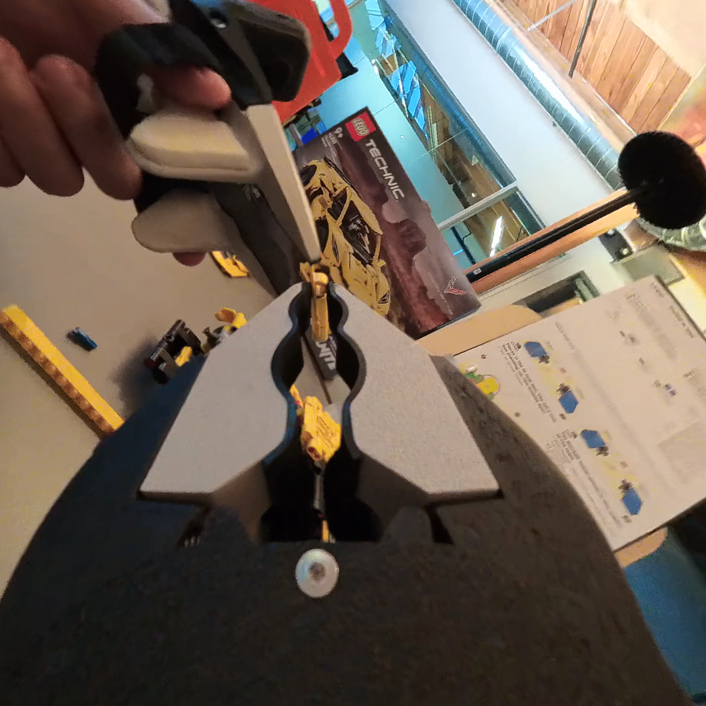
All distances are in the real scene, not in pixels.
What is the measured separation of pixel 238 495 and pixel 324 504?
0.24m

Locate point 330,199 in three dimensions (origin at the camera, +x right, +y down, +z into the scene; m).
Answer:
(-0.041, -0.255, 0.576)

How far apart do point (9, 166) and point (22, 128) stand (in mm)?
19

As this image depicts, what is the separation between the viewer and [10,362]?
0.514ft

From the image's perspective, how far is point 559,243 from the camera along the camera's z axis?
8.445 ft

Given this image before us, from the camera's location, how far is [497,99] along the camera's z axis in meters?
3.93

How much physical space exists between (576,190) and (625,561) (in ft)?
13.34

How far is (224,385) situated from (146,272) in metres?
0.25

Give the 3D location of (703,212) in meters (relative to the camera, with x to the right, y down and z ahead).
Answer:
(1.243, -0.510, 1.372)

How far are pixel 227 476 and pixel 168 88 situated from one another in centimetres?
14.2

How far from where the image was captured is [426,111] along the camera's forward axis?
4.63 metres

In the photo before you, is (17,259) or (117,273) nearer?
(17,259)

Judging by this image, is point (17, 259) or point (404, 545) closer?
point (404, 545)

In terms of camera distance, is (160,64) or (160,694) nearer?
(160,694)

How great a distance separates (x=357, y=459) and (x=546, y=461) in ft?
0.12

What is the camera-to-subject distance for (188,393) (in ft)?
0.27

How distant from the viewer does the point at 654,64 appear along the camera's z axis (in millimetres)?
2967

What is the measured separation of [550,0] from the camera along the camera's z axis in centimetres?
349.2

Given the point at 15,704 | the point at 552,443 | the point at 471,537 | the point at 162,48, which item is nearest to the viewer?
the point at 15,704

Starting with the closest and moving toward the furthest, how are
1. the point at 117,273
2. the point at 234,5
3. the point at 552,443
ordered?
1. the point at 234,5
2. the point at 117,273
3. the point at 552,443

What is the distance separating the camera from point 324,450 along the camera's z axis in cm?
27.5

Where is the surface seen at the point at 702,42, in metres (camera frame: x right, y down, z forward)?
(2.251, -2.026, 2.396)

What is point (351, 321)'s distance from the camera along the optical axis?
109 millimetres
